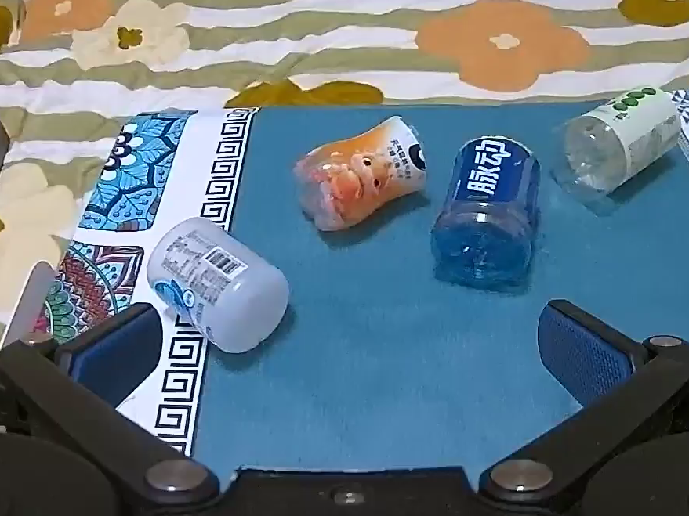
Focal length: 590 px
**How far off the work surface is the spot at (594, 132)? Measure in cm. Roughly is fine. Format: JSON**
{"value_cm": 5}

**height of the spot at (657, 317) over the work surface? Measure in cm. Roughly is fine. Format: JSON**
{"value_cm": 0}

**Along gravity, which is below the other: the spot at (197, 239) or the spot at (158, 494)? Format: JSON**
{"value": "spot at (197, 239)"}

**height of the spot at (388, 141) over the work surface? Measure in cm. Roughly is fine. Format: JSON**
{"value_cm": 5}

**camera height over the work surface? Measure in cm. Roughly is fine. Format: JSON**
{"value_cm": 32}

